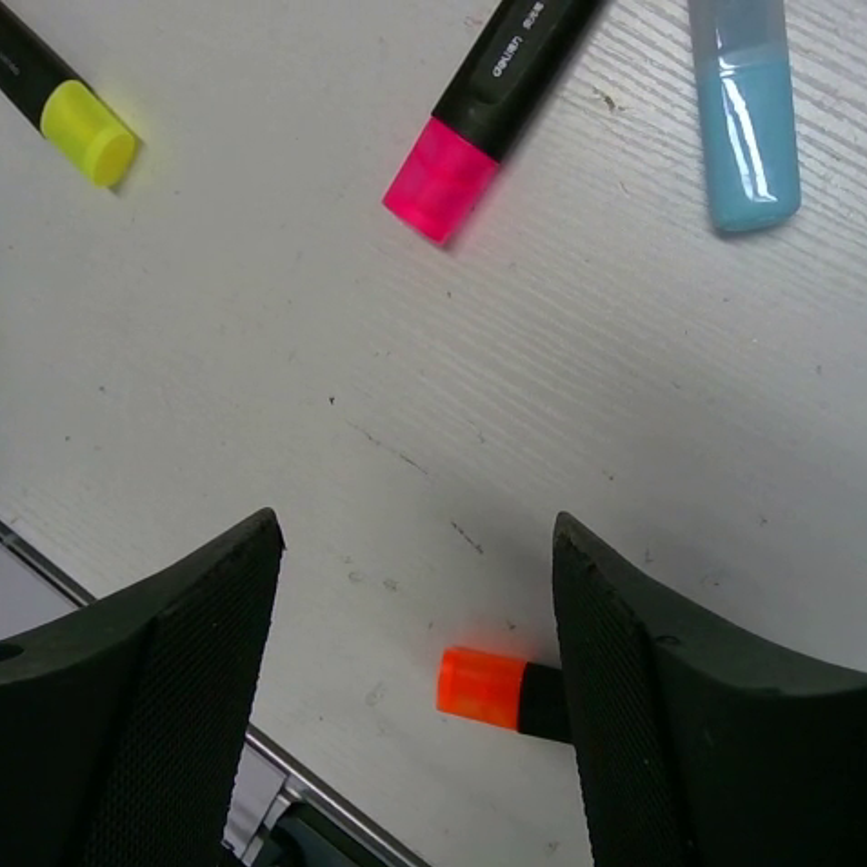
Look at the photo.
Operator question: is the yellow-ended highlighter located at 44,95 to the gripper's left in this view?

Yes.

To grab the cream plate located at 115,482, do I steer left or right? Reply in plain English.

I can't tell, because I don't see any cream plate.

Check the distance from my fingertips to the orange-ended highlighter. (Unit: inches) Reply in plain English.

About 5.3 in.

